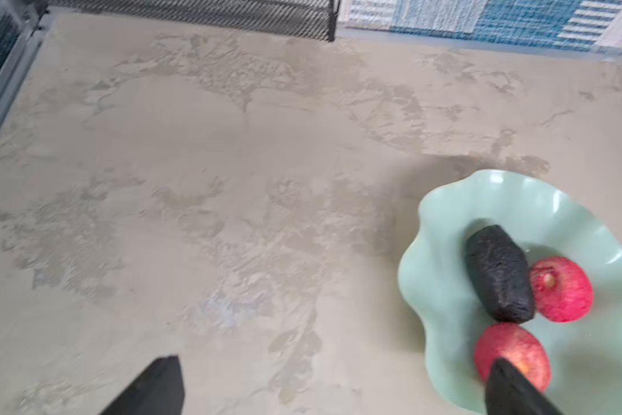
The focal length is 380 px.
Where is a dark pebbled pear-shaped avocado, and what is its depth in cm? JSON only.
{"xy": [495, 259], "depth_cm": 35.7}
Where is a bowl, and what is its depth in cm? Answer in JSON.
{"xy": [602, 349], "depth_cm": 34.9}
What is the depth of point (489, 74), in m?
0.55
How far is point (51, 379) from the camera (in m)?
0.31
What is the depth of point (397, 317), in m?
0.37
